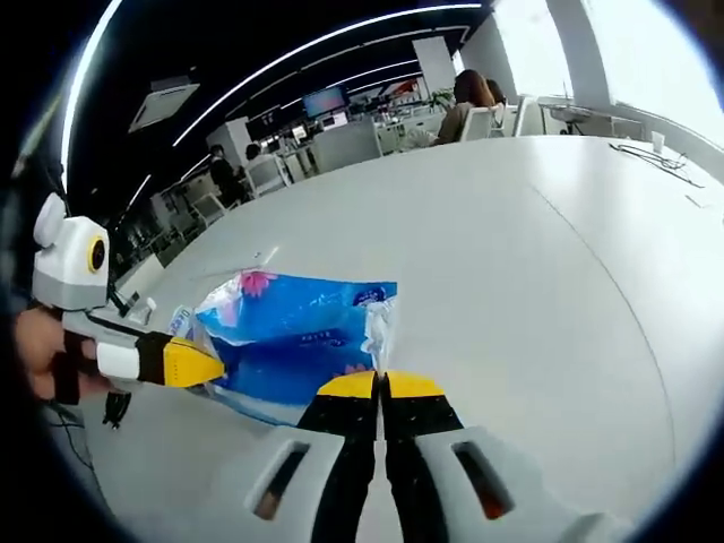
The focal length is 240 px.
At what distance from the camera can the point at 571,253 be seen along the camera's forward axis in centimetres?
18.6

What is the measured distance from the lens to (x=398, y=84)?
4.428 m

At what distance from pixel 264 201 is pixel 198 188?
5.244 m

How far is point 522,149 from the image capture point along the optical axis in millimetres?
511

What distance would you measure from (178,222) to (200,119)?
220.6cm

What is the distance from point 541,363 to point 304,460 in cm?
15.6

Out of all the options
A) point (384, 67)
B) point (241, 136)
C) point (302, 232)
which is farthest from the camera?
point (241, 136)

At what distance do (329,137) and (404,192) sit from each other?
4.194ft

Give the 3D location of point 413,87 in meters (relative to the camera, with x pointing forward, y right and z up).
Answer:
(4.451, 0.942, 4.176)

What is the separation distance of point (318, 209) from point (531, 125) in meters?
3.418

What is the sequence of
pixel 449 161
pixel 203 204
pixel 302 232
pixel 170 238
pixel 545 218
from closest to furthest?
pixel 545 218
pixel 302 232
pixel 449 161
pixel 203 204
pixel 170 238

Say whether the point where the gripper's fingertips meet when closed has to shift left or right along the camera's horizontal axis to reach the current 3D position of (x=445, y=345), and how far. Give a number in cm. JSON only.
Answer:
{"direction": "right", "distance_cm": 4.2}

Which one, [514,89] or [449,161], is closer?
[449,161]

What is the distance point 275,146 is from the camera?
3142mm

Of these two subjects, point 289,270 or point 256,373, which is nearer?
point 256,373

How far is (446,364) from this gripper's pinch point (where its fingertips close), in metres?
0.050

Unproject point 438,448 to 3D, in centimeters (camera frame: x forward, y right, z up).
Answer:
(4.9, 1.8, -5.0)

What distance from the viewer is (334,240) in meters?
0.366

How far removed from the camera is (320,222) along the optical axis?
0.451 metres

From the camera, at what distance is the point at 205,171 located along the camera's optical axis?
4.467 m

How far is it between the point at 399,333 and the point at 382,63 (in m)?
6.154

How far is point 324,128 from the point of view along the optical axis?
9.597 ft

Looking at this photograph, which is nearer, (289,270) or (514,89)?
(289,270)

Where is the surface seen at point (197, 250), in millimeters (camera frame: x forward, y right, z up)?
(679, -627, 49)

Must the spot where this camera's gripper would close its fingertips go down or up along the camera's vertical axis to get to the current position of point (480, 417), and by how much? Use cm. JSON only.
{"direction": "down", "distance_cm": 3.9}

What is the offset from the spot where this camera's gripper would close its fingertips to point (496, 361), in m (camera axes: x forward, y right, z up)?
(0.012, 0.074, -0.012)

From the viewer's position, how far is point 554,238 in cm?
21.3
